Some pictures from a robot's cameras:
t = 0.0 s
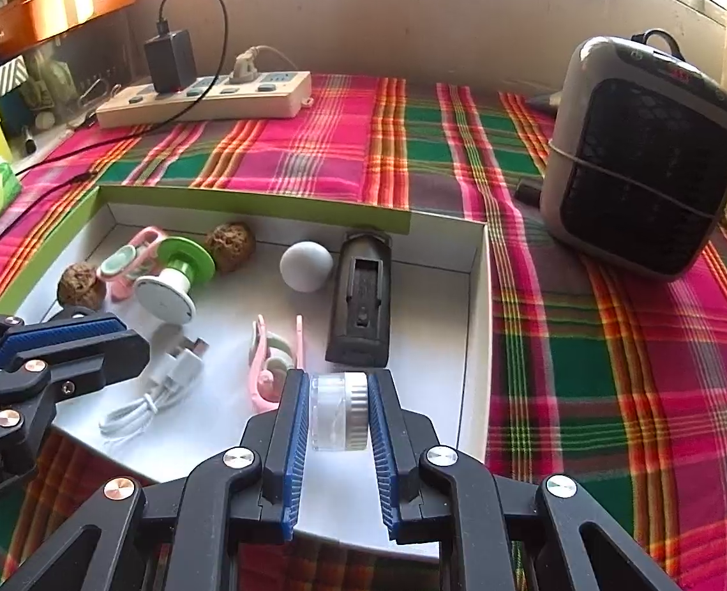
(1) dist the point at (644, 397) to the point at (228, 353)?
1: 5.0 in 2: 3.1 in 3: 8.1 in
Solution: 3
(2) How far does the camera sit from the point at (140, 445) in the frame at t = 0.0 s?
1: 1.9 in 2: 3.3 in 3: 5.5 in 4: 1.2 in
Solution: 3
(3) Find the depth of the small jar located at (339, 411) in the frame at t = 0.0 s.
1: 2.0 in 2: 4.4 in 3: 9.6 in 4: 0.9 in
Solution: 2
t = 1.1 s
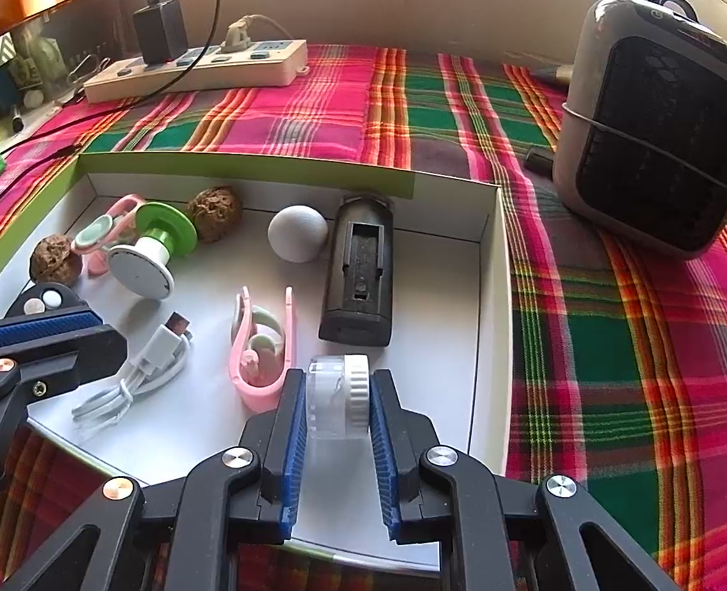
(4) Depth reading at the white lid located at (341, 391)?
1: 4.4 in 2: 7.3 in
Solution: 1
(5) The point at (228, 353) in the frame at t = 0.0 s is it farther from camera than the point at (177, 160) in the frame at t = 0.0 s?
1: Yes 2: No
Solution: 2
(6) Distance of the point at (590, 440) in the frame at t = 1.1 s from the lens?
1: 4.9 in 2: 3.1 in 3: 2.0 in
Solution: 1
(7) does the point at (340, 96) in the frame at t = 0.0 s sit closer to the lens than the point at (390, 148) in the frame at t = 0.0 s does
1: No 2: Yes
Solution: 1
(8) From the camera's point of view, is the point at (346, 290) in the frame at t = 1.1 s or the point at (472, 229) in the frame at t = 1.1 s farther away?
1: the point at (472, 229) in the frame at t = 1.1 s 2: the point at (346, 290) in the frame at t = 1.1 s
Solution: 1
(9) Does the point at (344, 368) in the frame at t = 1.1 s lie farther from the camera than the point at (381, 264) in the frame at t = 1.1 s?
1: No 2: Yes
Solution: 1
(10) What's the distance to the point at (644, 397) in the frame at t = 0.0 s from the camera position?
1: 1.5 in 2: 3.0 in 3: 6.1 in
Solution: 3
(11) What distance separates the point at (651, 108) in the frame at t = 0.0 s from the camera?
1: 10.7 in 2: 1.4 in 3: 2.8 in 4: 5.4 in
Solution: 4
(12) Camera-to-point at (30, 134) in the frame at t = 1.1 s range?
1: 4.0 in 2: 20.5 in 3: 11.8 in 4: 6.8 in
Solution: 3
